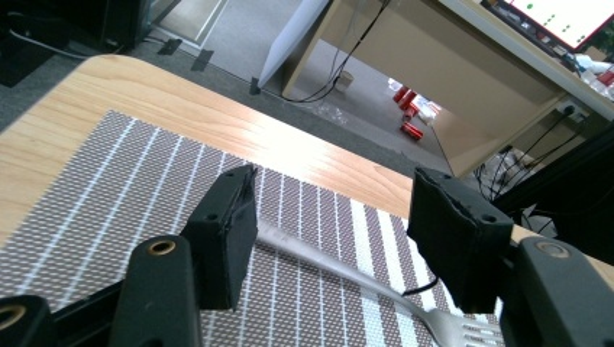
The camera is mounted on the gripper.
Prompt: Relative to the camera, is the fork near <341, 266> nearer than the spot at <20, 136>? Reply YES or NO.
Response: NO.

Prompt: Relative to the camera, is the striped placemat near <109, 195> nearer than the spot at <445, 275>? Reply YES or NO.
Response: NO.

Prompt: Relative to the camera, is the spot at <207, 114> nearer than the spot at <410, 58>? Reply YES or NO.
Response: YES.

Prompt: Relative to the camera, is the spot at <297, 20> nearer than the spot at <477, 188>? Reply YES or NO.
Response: YES.

